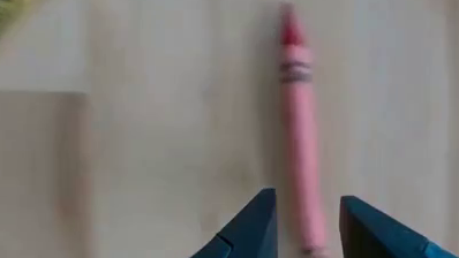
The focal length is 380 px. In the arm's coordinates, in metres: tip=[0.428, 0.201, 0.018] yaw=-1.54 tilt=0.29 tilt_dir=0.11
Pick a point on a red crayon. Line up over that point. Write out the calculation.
Red crayon: at (302, 144)
Going straight down, the gripper lands at: (315, 194)
Offset right in the image ~ -0.004 m
Offset up in the image ~ 0.017 m
Image right, in the arm's axes = (cos(yaw), sin(yaw)) = (cos(-1.54), sin(-1.54)) = (0.031, -1.000)
Image up, in the arm's axes = (-sin(yaw), cos(yaw)) = (1.000, 0.031)
Move = offset right * image right + offset up * image up = -0.004 * (0.031, -1.000) + 0.017 * (1.000, 0.031) = (0.017, 0.005) m
Target = tip + move = (0.428, 0.201) + (0.017, 0.005) = (0.445, 0.206) m
Distance to move = sqrt(0.017**2 + 0.005**2) = 0.018 m
Already lined up (within 0.02 m)? 0.018 < 0.02, so yes
